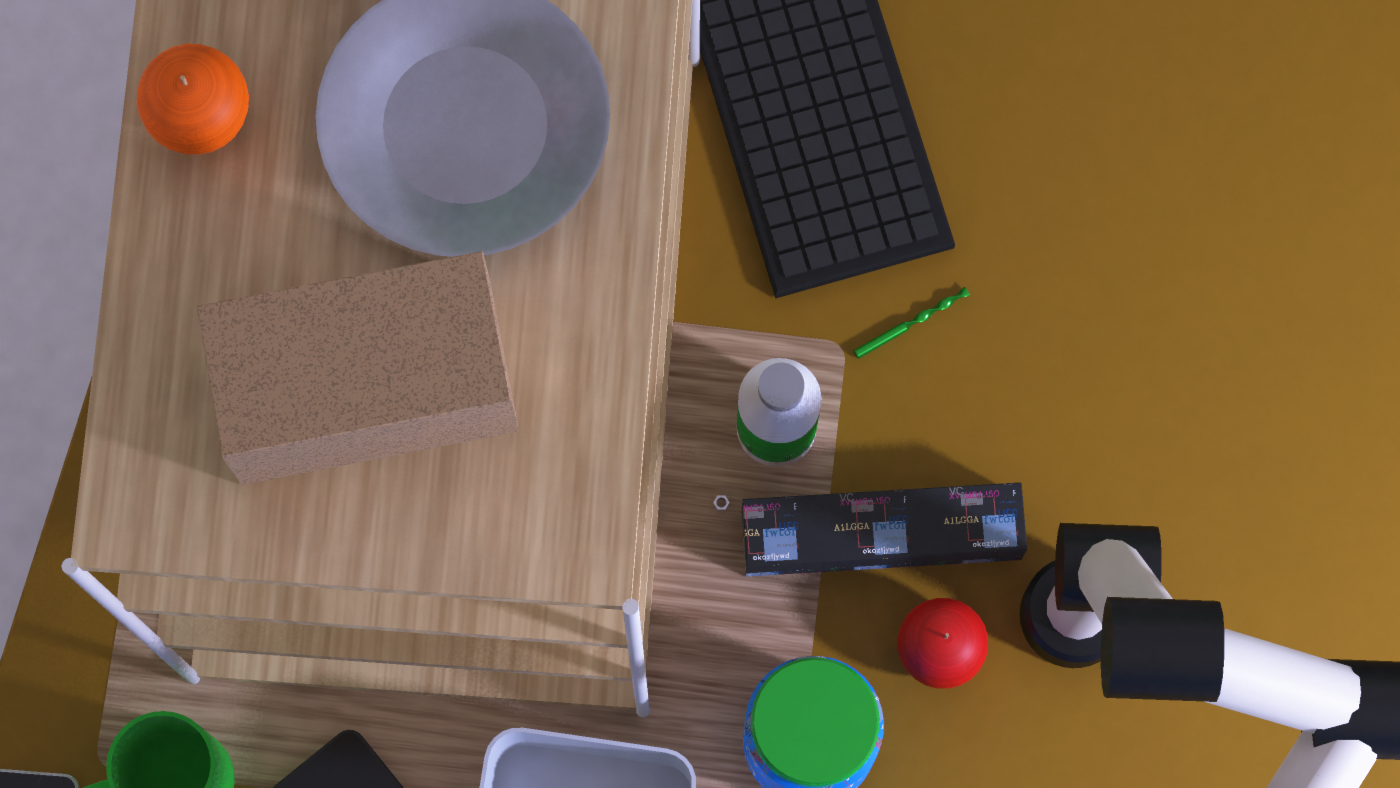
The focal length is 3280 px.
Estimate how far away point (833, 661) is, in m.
2.113
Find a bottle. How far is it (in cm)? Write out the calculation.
Position in the image: (778, 412)
Endpoints: (738, 406), (818, 417)
Span in pixels = √((818 - 738)² + (417 - 406)²) = 81 px
Physical span ≈ 5.3 cm
Depth = focal length × physical span / span in pixels = 3280 × 5.3 / 81 = 214.6 cm
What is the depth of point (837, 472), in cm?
225.5
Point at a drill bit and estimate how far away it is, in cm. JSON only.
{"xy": [907, 325], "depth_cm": 227.2}
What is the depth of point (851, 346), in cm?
227.4
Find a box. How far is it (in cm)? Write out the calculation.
Position in the image: (357, 368)
Endpoints: (212, 396), (501, 341)
Span in pixels = √((501 - 212)² + (396 - 341)²) = 294 px
Physical span ≈ 15.4 cm
Depth = focal length × physical span / span in pixels = 3280 × 15.4 / 294 = 171.8 cm
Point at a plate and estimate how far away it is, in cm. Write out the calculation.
Position in the image: (462, 121)
Endpoints: (316, 128), (608, 128)
Span in pixels = 608 - 316 = 292 px
Physical span ≈ 16.1 cm
Depth = focal length × physical span / span in pixels = 3280 × 16.1 / 292 = 180.8 cm
